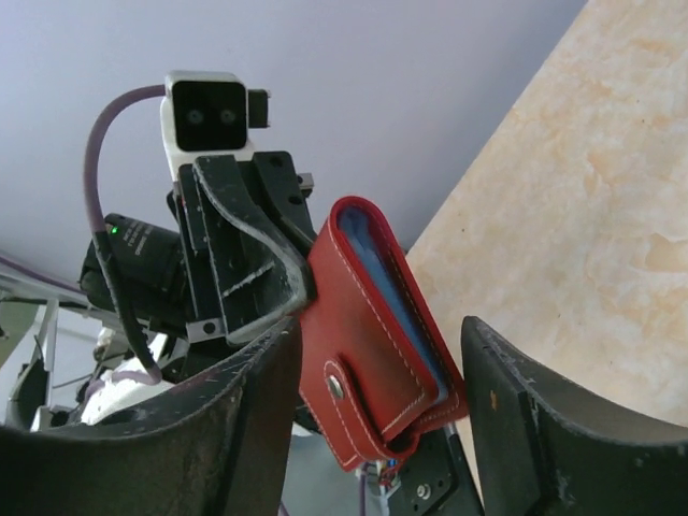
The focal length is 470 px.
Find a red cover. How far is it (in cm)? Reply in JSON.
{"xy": [367, 382], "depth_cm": 15.3}
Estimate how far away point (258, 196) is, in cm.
24.5
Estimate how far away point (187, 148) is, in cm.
26.5
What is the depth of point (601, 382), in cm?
33.7
